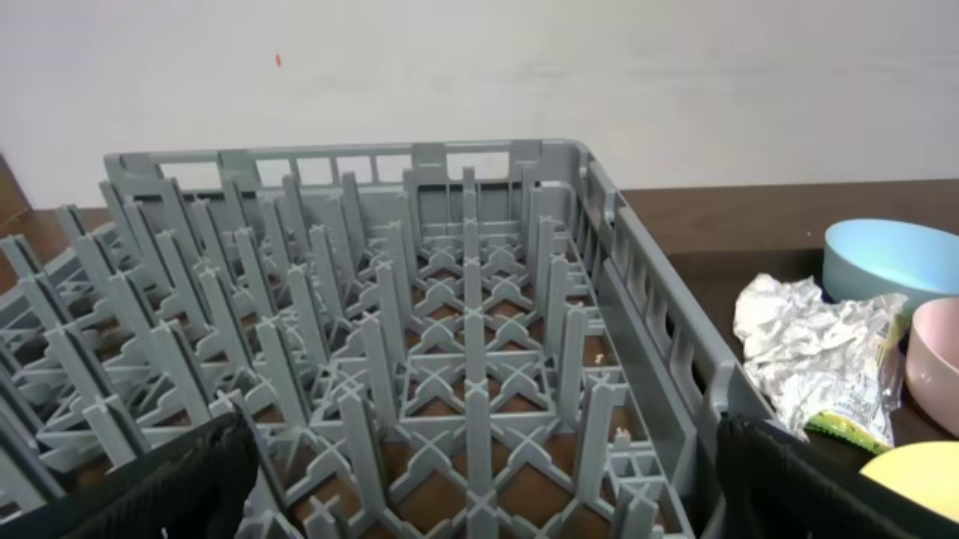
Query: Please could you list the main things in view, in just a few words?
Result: Pegged rack, crumpled wrapper, bowls, yellow item, table, wall, black gripper fingers.
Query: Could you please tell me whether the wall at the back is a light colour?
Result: Yes, the wall at the back is a light, whitish colour.
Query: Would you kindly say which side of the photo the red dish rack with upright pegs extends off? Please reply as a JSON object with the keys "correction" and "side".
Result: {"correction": "The rack with upright pegs is grey, not red.", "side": "left"}
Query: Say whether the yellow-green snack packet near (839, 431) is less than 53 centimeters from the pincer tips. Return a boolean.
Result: True
